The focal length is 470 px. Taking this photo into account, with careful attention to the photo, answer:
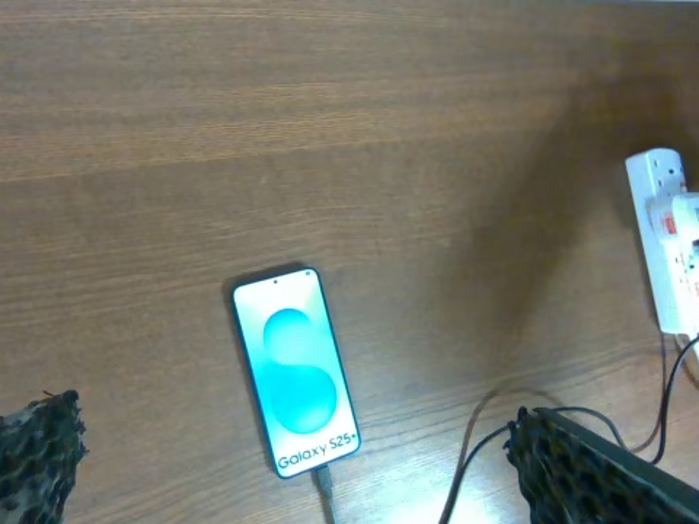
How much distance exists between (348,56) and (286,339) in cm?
26.9

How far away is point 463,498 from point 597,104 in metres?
0.46

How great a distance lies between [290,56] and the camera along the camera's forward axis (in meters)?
0.42

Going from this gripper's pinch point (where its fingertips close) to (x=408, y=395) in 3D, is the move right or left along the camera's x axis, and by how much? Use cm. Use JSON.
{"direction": "right", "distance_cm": 6.2}

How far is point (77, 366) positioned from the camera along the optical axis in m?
0.32

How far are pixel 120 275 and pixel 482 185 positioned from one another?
0.35 m

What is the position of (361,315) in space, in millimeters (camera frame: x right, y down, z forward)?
(10, 47, 419)

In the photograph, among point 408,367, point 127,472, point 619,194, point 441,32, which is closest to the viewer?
point 127,472

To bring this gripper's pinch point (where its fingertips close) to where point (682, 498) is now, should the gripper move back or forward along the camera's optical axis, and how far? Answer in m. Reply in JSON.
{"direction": "back", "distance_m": 0.027}

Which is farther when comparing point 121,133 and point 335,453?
point 335,453

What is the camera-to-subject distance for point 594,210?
54.9 centimetres

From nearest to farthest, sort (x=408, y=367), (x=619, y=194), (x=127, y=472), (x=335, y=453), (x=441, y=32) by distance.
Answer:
(x=127, y=472)
(x=335, y=453)
(x=408, y=367)
(x=441, y=32)
(x=619, y=194)

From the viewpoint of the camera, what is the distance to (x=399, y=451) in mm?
420

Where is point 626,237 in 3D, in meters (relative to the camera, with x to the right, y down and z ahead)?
(0.312, -0.027, 0.564)

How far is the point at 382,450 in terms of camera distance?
0.41m

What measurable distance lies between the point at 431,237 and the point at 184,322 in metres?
0.24

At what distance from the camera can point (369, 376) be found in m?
0.42

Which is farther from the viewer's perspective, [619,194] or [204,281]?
[619,194]

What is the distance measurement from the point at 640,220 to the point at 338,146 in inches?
14.66

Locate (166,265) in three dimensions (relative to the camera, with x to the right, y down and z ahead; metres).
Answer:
(-0.143, 0.003, 0.357)

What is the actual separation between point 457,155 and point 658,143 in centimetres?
29.6

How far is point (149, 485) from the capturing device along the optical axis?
33.4 cm

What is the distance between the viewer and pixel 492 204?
49.2 cm

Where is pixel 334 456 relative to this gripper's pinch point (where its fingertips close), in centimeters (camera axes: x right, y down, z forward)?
(-0.3, 12.6, 29.4)

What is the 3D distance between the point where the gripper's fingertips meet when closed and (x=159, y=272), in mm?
295

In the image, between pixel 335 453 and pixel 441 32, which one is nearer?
pixel 335 453

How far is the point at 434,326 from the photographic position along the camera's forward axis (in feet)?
1.47
